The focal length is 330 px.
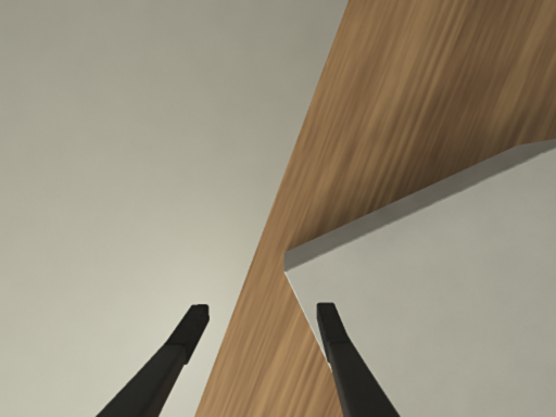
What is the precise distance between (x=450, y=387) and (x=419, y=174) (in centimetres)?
14.4

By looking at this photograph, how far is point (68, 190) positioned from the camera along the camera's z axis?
108.8 centimetres

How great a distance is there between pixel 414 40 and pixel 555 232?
0.525ft

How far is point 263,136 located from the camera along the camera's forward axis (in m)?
1.063

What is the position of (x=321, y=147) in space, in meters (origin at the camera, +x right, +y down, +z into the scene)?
(0.033, -0.047, 0.249)

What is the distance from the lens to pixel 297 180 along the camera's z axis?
25.1cm

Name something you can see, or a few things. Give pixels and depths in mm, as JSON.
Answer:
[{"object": "box", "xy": [450, 289], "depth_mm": 198}]

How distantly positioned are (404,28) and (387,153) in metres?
0.092

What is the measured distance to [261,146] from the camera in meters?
1.065

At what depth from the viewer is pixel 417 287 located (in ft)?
0.649

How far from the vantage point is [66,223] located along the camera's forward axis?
1.096 m

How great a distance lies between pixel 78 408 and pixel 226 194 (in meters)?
0.913

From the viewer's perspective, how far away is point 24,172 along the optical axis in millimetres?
1087

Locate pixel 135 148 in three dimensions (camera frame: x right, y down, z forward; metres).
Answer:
(-0.469, -0.198, 1.074)

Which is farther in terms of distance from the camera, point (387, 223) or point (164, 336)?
point (164, 336)

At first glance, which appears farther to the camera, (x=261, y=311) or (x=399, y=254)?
(x=261, y=311)

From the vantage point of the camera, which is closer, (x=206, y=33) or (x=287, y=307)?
(x=287, y=307)

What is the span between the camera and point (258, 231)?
1.085 m
